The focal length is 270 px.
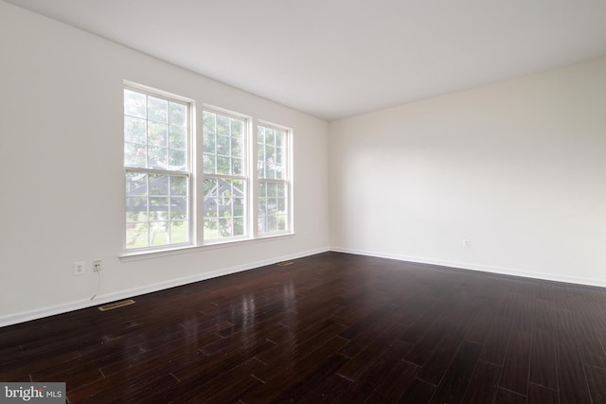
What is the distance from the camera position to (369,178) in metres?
5.38

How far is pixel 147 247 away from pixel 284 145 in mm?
2935

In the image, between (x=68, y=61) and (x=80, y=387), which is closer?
(x=80, y=387)

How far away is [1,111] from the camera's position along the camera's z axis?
2338mm

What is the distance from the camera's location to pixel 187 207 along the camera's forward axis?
11.9 feet

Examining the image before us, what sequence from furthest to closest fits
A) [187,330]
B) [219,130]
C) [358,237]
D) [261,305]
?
[358,237] → [219,130] → [261,305] → [187,330]

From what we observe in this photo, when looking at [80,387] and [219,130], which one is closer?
[80,387]

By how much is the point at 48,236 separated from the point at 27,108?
1194mm

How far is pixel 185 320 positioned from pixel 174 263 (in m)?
1.14

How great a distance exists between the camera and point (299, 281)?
145 inches

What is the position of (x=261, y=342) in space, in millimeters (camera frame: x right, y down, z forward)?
(-318, 1090, 2070)

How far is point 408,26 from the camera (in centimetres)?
269

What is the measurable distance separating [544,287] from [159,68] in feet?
18.2

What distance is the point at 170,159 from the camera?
348cm

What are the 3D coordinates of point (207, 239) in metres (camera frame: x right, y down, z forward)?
(-1.37, 0.54, 3.85)

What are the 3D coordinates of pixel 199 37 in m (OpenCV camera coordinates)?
(-1.10, -1.75, 2.85)

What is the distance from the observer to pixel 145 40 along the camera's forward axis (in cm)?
292

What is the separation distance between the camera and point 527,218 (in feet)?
12.5

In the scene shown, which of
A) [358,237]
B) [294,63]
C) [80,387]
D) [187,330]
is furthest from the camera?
[358,237]

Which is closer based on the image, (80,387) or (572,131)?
(80,387)

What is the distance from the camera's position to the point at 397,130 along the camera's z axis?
5.02 meters

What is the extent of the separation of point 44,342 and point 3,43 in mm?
2567

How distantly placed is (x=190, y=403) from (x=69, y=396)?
0.70 meters
